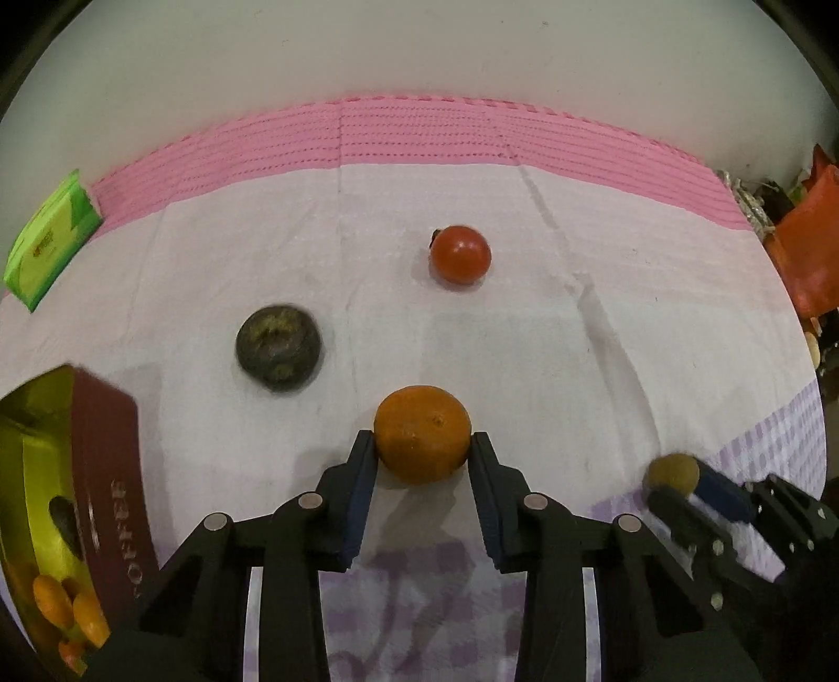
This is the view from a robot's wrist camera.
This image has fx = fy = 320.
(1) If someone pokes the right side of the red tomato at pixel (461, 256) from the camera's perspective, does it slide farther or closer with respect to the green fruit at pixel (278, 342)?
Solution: closer
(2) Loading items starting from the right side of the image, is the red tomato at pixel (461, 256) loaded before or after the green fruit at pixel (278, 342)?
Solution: before
